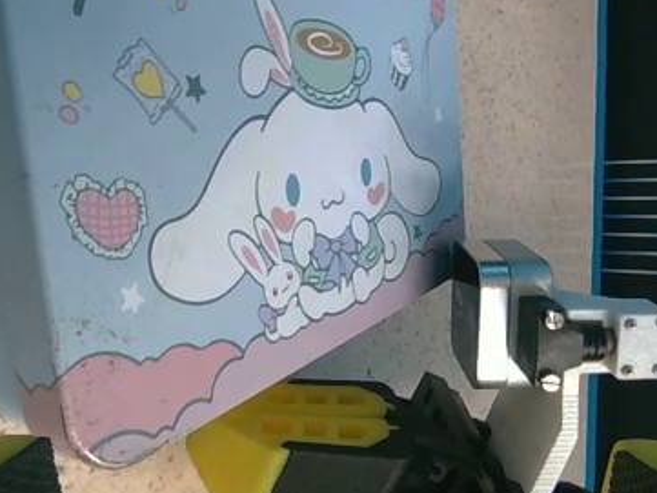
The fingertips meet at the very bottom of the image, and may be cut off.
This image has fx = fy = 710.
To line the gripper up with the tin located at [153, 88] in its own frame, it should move 35 mm to the left and 31 mm up.
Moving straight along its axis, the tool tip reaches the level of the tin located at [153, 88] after 70 mm.
